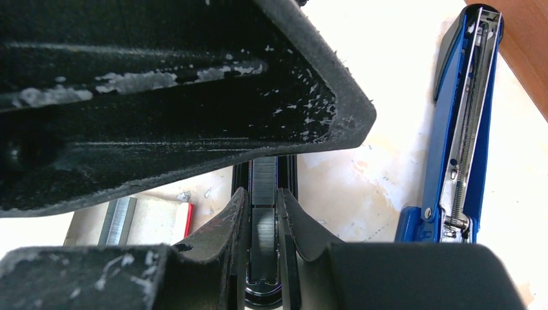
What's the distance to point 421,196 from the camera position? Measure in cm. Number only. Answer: 16.9
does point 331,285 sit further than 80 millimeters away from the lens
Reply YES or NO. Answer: NO.
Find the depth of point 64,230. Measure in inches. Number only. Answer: 6.7
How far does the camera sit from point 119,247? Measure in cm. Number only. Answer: 3.4
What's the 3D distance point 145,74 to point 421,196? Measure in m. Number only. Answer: 0.169
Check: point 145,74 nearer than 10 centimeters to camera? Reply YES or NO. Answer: YES.
